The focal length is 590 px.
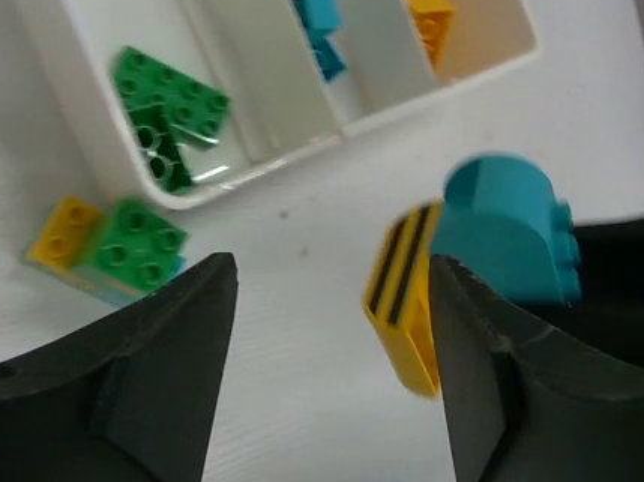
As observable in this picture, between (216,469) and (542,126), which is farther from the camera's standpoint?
(542,126)

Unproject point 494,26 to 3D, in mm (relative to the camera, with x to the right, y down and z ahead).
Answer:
(119, -148, 389)

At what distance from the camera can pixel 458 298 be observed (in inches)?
4.54

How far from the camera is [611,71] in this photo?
633 mm

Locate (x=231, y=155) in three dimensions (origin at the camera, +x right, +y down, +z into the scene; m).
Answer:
(-0.052, -0.050, 0.346)

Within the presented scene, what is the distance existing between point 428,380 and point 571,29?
1.783 feet

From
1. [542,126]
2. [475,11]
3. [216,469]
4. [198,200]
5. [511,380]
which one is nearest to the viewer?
[511,380]

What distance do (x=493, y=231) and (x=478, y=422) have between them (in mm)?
86

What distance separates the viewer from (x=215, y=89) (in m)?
0.343

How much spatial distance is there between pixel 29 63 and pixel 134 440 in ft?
0.857

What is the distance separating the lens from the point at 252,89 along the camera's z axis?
13.94 inches

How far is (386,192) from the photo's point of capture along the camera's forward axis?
413 mm

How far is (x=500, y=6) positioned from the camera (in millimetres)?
383

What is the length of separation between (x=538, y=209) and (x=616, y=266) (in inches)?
2.18

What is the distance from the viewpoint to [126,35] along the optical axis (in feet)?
1.042

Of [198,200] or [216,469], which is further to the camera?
[216,469]

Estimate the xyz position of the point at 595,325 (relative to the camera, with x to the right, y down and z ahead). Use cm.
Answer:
(8.4, 2.6, 17.5)

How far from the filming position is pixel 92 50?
0.712ft

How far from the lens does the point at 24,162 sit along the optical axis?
28.5 centimetres

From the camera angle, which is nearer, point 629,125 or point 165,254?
point 165,254

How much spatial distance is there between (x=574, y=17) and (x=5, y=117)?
56.0cm

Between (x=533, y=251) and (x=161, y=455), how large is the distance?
12.1cm

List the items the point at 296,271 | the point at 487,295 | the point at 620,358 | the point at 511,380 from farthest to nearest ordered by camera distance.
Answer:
the point at 296,271 > the point at 620,358 > the point at 487,295 > the point at 511,380
